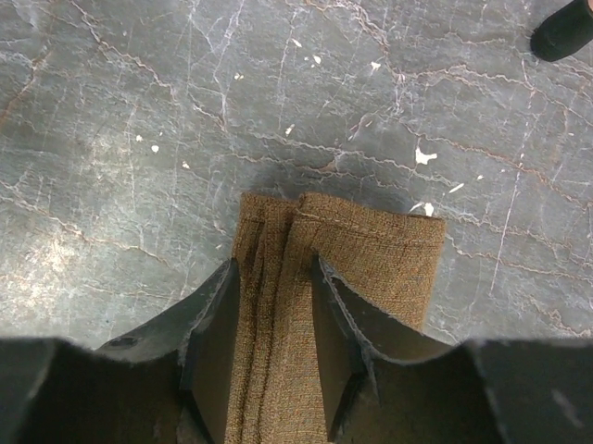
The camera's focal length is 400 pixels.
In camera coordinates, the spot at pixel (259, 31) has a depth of 164 mm.
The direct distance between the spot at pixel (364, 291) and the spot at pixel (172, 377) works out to 113 mm.
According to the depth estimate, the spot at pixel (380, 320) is 90 mm from the camera.
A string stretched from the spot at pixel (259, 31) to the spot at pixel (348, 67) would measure 41 mm.
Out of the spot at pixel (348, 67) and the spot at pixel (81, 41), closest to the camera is the spot at pixel (81, 41).
